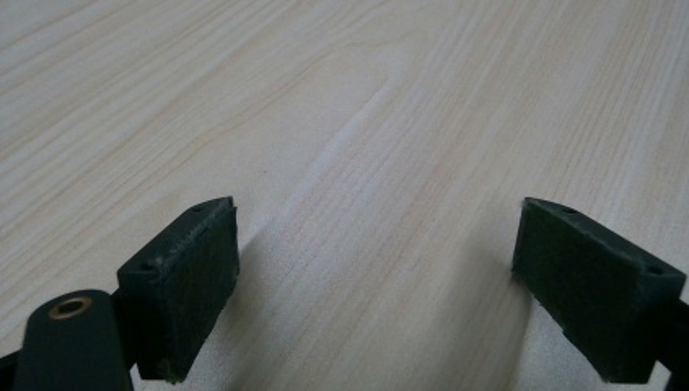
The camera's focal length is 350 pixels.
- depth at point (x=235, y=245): 3.5 inches
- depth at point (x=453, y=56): 5.7 inches
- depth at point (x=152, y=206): 4.4 inches
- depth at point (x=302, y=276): 4.0 inches
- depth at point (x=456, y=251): 4.1 inches
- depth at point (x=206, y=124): 5.0 inches
